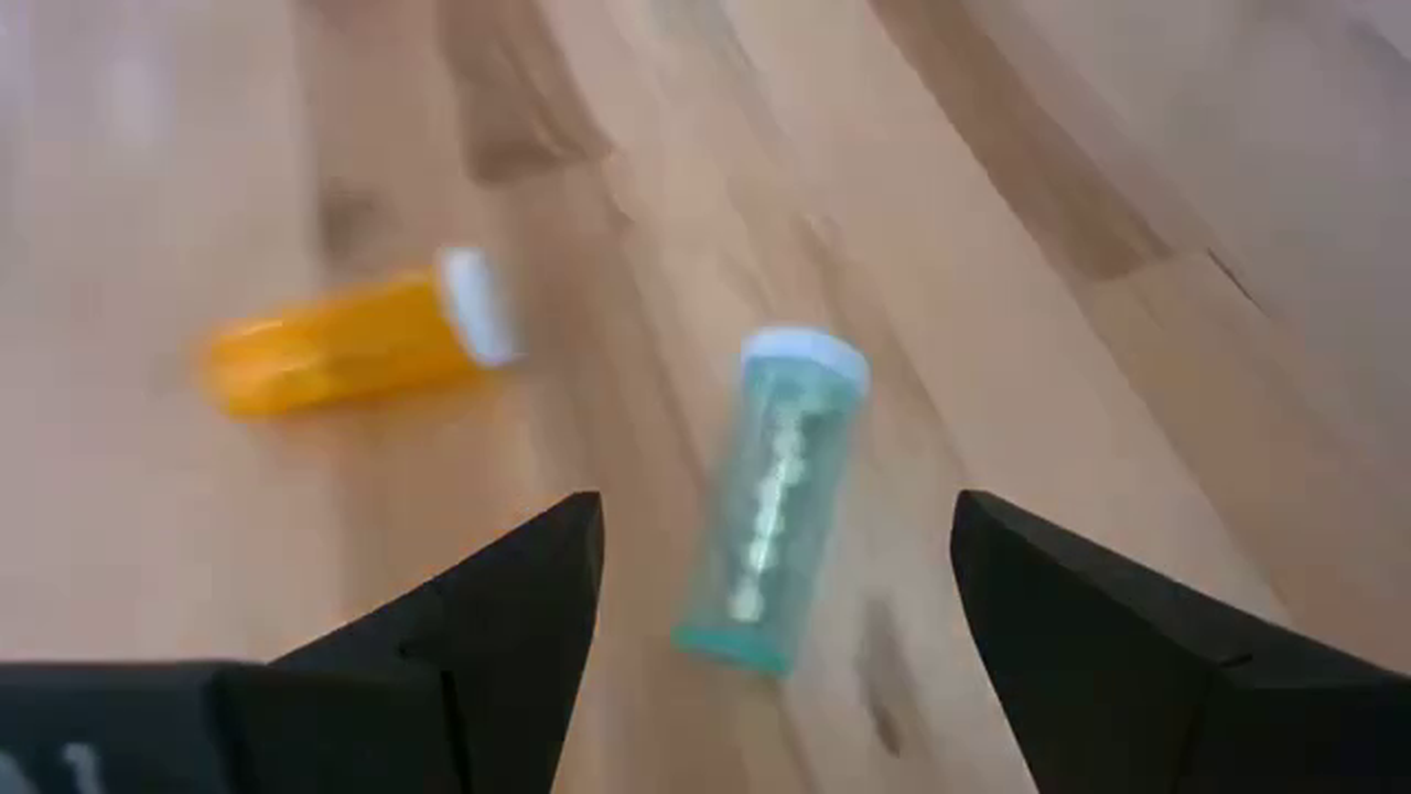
Sweeping your eyes across the image from right to left, which do you reach first, the toppled teal bottle near <768, 501> or the orange bottle near <351, 342>?
A) the toppled teal bottle B) the orange bottle
Answer: A
If the gripper ignored the item closer to the image's top edge, which of the toppled teal bottle near <768, 501> or the orange bottle near <351, 342> would it pick?
A) the orange bottle B) the toppled teal bottle
Answer: B
If a robot mixed up left and right and fetched what it thought was the left one of the toppled teal bottle near <768, 501> and the orange bottle near <351, 342> in this image, which would it bring, the orange bottle near <351, 342> or the toppled teal bottle near <768, 501>?
A) the toppled teal bottle B) the orange bottle
Answer: A
